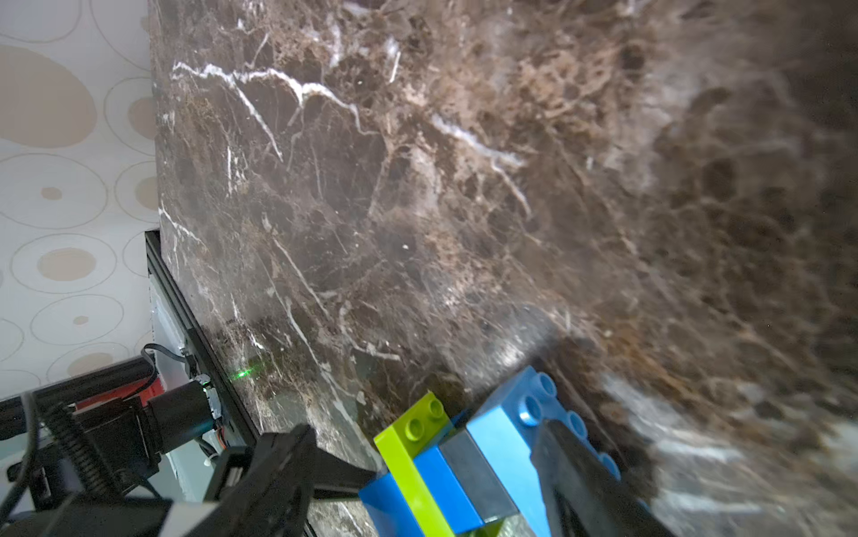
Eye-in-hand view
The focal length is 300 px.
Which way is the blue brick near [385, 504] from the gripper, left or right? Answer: Left
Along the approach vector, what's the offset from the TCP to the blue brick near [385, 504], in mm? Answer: 24 millimeters
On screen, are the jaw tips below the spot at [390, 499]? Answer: No
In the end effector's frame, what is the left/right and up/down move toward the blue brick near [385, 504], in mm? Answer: Left: 22 millimeters, then down: 81 millimeters
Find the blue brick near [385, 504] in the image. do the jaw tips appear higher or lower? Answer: Higher
